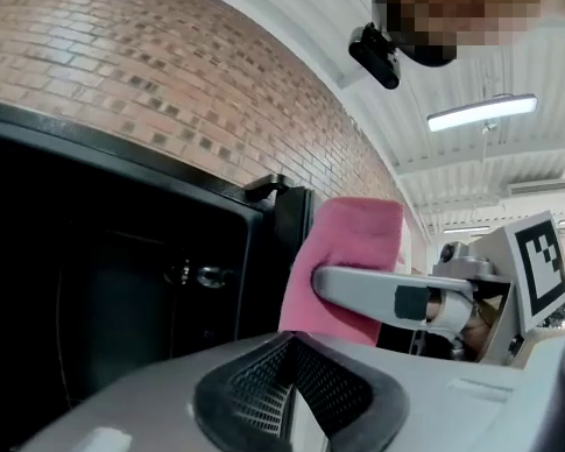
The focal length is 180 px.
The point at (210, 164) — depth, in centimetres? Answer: 55.3 centimetres or so.
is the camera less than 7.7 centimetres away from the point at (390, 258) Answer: Nope
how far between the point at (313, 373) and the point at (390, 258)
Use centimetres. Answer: It comes to 9.7 centimetres.
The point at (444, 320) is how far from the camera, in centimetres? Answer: It's about 7.8 centimetres away.
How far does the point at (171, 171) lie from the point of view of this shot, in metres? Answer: I'd estimate 0.151 metres.
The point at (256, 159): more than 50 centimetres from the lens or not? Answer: Yep
